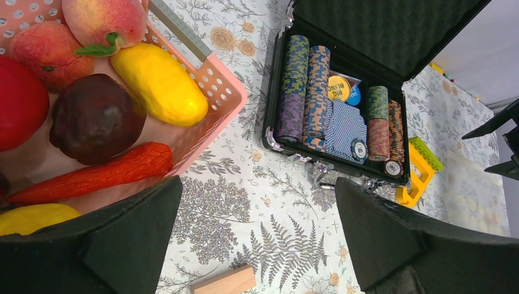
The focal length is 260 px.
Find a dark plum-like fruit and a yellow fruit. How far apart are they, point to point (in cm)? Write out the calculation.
Dark plum-like fruit: pixel (94, 119), depth ≈ 22.9 cm
Yellow fruit: pixel (160, 82), depth ≈ 28.0 cm
Offset in the image plane ≈ 5.9 cm
Depth offset = 28.0 − 22.9 = 5.1 cm
Distance = √(offset in the image plane² + depth offset²) = √(5.9² + 5.1²) = 7.8 cm
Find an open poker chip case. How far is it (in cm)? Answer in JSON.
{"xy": [343, 117], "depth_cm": 44.3}
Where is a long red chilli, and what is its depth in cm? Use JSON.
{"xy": [98, 174], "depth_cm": 25.7}
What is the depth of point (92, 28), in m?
0.23
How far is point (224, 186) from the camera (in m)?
0.35
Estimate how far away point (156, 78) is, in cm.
28.0
